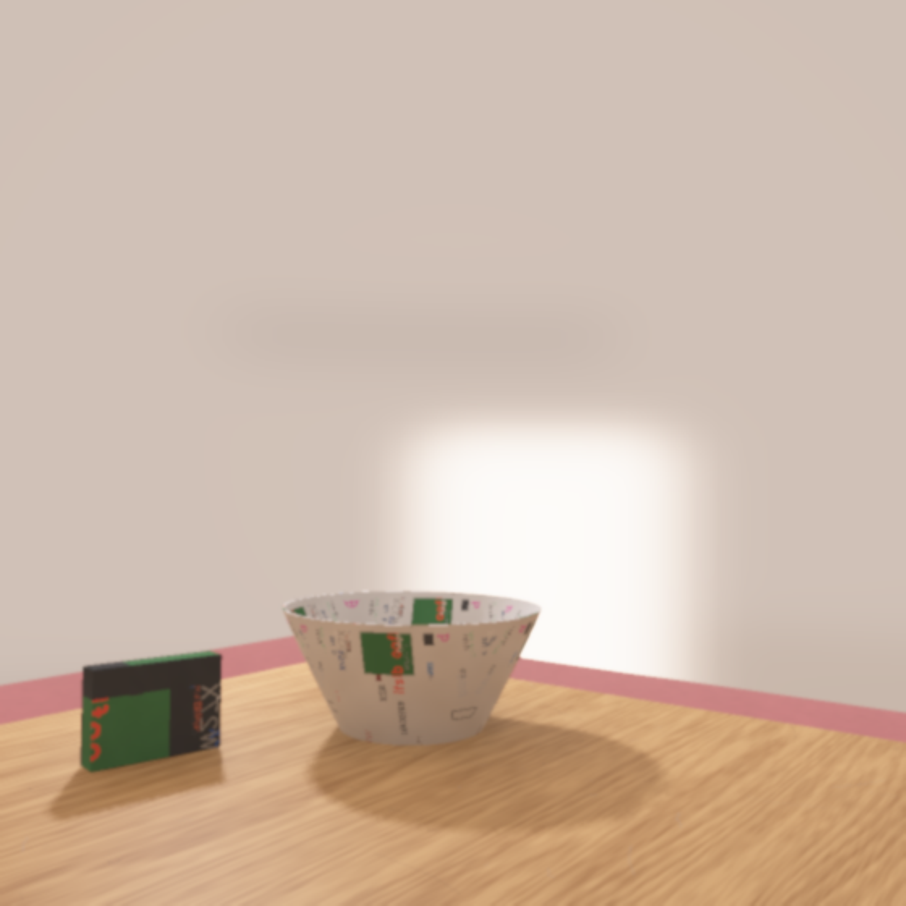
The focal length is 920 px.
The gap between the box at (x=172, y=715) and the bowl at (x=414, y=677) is 44mm.
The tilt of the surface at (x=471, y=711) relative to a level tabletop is 63°.
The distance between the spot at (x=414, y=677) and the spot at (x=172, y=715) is 135mm.
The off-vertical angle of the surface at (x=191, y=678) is 0°.
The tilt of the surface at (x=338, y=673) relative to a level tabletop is 64°.
